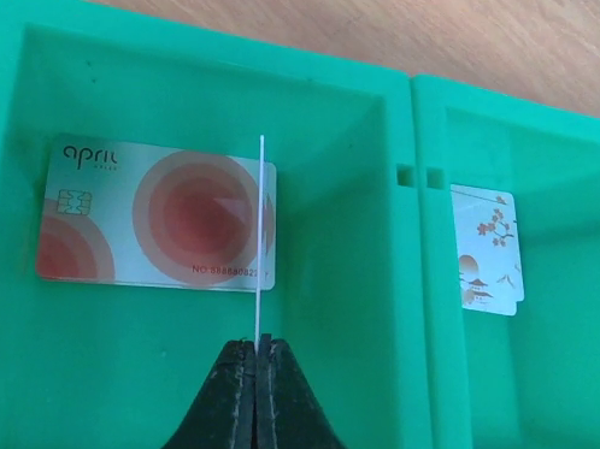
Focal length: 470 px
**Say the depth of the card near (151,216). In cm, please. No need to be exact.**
~18 cm.

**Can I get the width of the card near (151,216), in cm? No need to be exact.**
~5 cm.

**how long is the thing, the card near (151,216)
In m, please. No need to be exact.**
~0.08 m.

